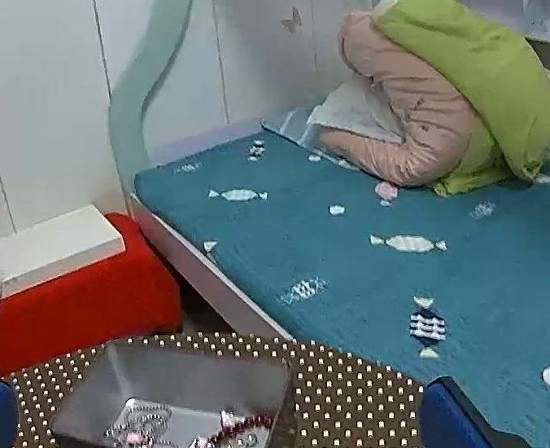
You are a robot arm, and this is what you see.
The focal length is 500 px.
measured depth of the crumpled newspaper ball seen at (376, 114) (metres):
not in frame
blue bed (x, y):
(542, 299)
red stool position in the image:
(89, 299)
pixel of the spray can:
can't see any spray can
